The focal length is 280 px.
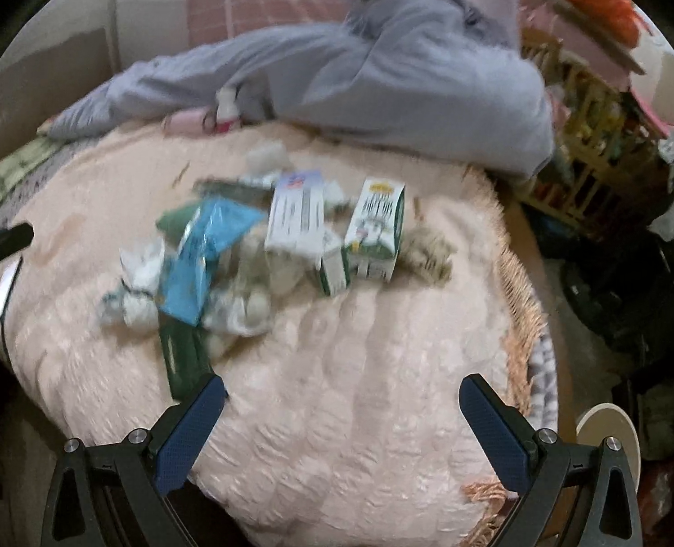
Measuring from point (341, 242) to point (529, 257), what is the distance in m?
0.252

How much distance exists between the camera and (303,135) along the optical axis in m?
0.455

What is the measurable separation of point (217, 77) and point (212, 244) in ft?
1.525

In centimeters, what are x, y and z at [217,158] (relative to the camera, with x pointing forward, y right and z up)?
(43.1, -21.1, 20.8)

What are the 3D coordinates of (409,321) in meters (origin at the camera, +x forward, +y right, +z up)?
(0.218, 0.059, -0.039)

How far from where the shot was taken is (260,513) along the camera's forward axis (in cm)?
12.4

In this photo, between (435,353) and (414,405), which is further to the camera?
(435,353)

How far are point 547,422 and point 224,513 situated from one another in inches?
10.11

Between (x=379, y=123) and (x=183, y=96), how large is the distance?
0.496m

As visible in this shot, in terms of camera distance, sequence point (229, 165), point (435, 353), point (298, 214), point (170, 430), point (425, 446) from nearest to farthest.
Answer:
point (170, 430) → point (425, 446) → point (435, 353) → point (298, 214) → point (229, 165)

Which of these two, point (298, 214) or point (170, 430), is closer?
point (170, 430)

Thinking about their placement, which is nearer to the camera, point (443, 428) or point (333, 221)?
point (443, 428)

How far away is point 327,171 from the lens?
0.388 m

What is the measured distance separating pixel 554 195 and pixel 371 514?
115.7 cm

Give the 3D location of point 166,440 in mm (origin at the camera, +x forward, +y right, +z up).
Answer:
(59, -51, -48)

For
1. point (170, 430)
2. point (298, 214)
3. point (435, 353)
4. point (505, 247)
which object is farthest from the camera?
point (505, 247)

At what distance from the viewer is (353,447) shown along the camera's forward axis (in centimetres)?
15.2

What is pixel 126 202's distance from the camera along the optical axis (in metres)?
0.366

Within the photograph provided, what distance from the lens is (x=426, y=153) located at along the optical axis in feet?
1.155

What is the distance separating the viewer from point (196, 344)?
18.1cm

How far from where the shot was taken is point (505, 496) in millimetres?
120

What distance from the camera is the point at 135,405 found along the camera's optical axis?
6.53 inches

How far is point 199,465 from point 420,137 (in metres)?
0.422
